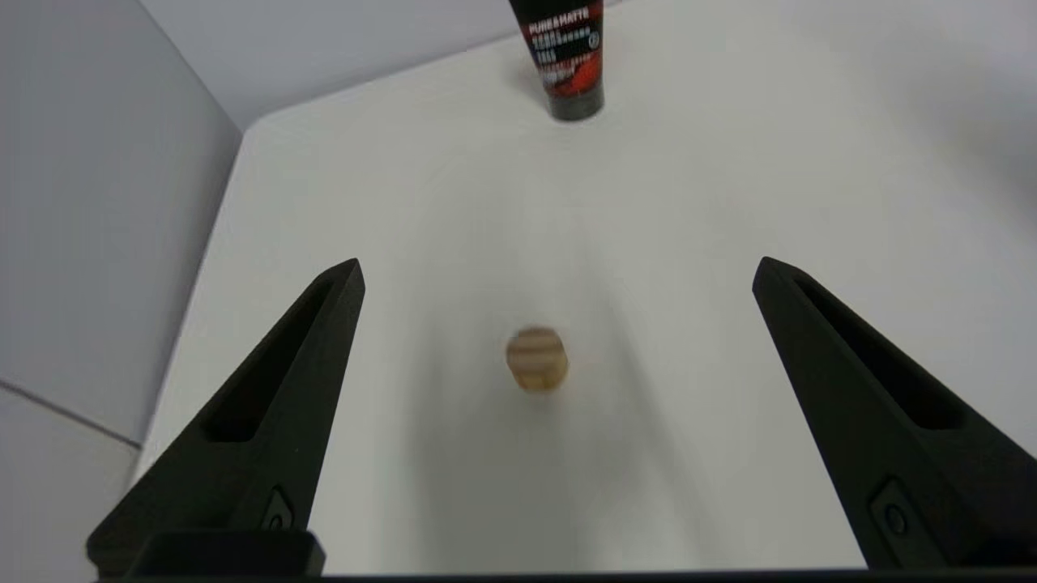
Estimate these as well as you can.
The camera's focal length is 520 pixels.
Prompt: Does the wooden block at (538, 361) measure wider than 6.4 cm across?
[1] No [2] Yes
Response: [1]

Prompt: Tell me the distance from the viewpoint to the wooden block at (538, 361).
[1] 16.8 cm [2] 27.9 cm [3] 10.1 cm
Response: [2]

